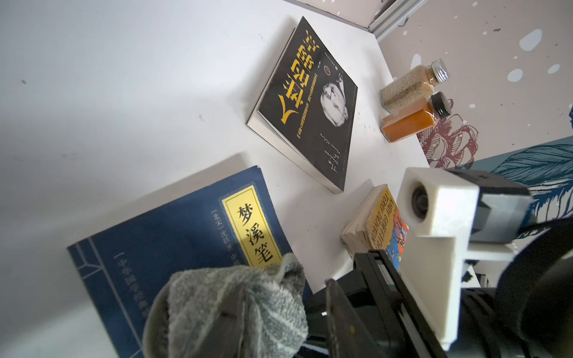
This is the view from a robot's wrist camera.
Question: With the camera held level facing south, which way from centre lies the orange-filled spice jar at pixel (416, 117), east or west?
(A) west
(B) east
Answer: A

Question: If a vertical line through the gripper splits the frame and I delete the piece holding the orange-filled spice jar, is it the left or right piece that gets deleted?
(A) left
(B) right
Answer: B

